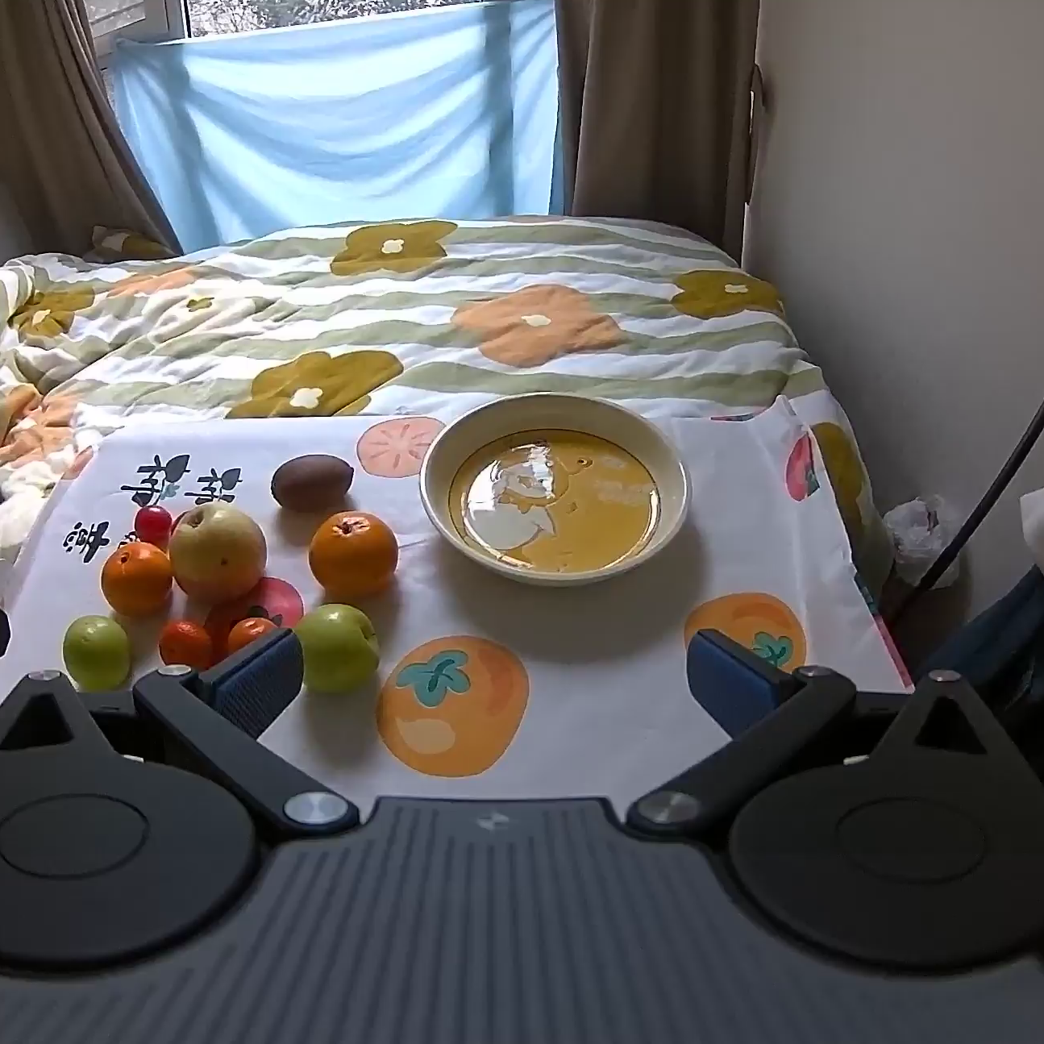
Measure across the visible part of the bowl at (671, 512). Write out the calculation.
Physical span ~ 19.9 cm
Edges: (421, 489), (688, 489)
Span in pixels = 688 - 421 = 267 px
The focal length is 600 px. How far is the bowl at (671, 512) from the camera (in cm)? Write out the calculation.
Distance from the camera = focal length * physical span / span in pixels = 600 * 19.9 / 267 = 44.7 cm
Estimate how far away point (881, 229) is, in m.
0.847
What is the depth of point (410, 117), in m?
1.442
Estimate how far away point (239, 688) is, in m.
0.099
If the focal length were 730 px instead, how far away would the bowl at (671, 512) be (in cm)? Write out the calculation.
Distance from the camera = focal length * physical span / span in pixels = 730 * 19.9 / 267 = 54.4 cm
